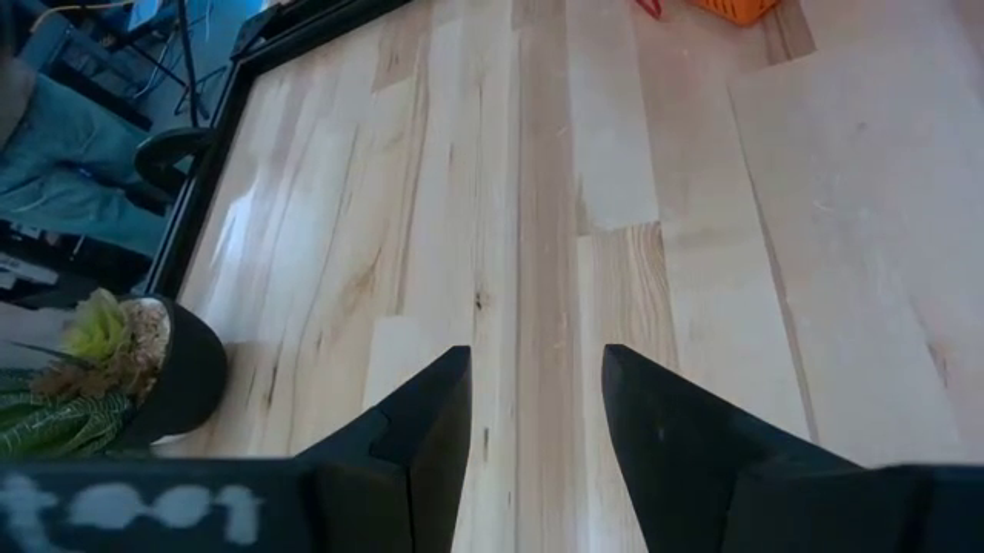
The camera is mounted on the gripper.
alignment offset from the gripper axis to the small potted plant	8.8 in to the left; 4.0 in down
the small potted plant depth along approach from fingertips	6.0 in
